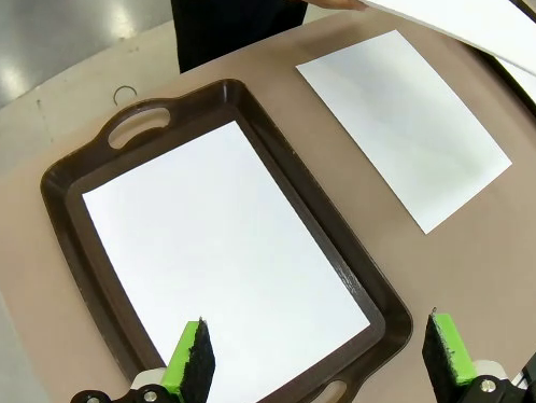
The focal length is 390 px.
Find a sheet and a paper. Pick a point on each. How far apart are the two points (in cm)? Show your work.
Sheet: pixel (205, 239), depth ≈ 42.1 cm
Paper: pixel (424, 142), depth ≈ 53.0 cm
Gap across the image ≈ 30.8 cm
Depth gap = 53.0 - 42.1 = 10.9 cm
Total distance = sqrt(gap across the image^2 + depth gap^2) = sqrt(30.8^2 + 10.9^2) = 32.7 cm
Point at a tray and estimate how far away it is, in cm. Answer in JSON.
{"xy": [224, 102], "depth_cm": 48.6}
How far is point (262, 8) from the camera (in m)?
0.643
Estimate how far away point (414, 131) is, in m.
0.534
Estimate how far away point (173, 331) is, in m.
0.379
